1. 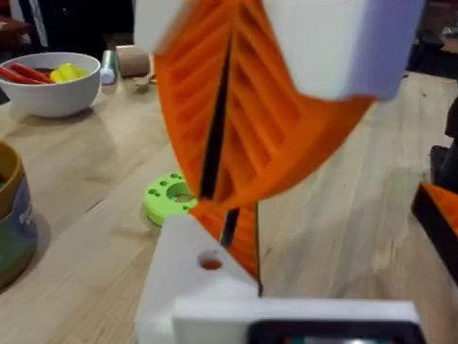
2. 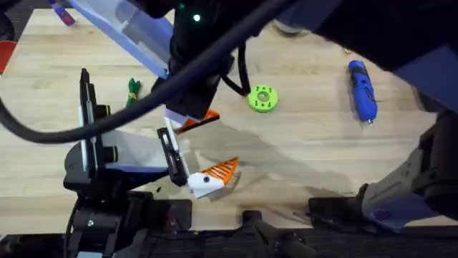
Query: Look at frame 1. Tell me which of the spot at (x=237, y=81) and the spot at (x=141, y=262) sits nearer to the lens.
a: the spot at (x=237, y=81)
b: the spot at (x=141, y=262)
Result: a
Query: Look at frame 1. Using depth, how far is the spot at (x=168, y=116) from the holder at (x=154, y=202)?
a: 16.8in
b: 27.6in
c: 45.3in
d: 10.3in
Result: d
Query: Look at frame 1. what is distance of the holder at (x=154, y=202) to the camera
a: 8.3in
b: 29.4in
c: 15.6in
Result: c
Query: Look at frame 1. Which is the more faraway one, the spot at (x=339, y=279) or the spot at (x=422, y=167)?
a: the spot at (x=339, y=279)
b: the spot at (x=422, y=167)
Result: b
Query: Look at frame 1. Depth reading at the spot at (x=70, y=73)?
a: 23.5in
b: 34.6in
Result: a
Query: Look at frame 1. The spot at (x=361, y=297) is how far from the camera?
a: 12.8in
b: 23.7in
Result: a
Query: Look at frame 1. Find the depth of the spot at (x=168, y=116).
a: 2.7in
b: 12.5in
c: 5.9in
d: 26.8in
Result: c
